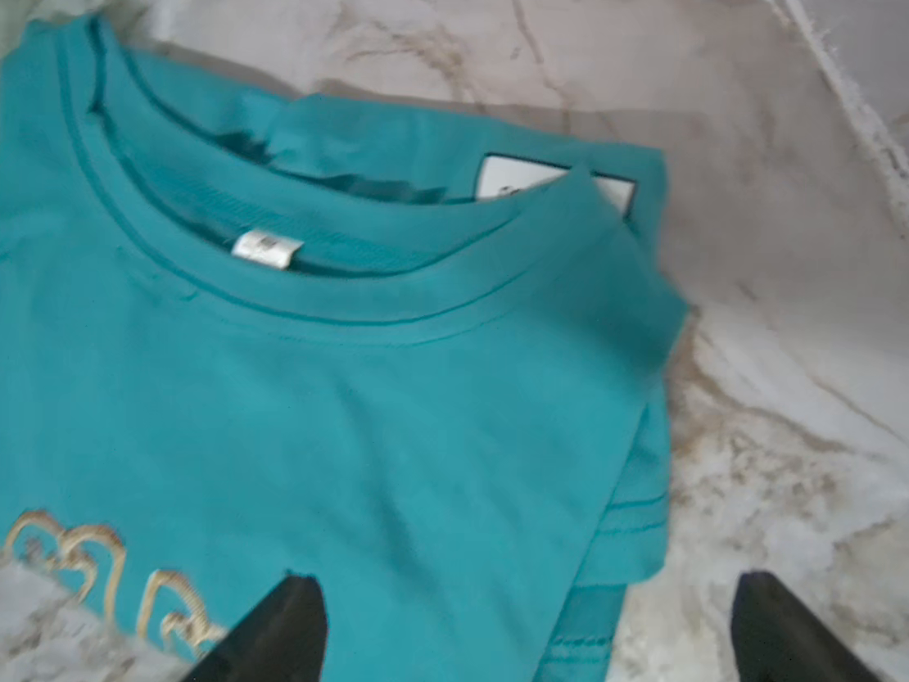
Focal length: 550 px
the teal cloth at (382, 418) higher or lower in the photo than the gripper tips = higher
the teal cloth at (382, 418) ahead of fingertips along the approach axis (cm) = 7
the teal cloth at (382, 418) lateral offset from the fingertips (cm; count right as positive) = -5
